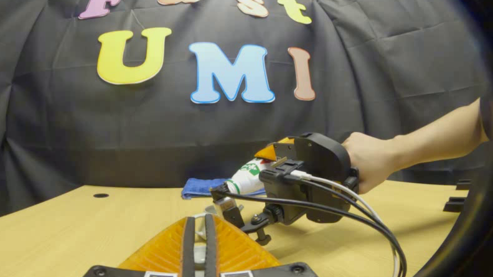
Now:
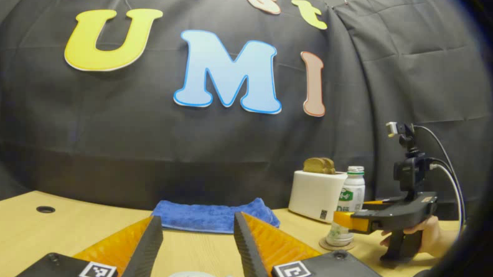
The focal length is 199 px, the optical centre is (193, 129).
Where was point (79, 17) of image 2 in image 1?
[101, 38]
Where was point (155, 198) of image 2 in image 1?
[184, 177]
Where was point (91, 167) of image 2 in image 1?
[134, 157]
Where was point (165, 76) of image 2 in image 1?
[182, 82]
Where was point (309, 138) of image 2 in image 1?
[304, 118]
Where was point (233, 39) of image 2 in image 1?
[230, 45]
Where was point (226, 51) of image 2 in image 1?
[226, 57]
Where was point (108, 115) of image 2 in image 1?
[143, 116]
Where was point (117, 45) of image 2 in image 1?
[141, 61]
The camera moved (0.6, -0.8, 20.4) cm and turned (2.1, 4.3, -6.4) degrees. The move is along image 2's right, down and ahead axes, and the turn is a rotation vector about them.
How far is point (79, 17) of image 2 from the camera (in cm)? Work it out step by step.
Match in image 1: (101, 38)
Lens distortion: too large to triangulate
Depth ≈ 59.4 cm
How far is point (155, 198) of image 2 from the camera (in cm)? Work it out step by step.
Match in image 1: (184, 177)
Lens distortion: too large to triangulate
Depth ≈ 59.5 cm
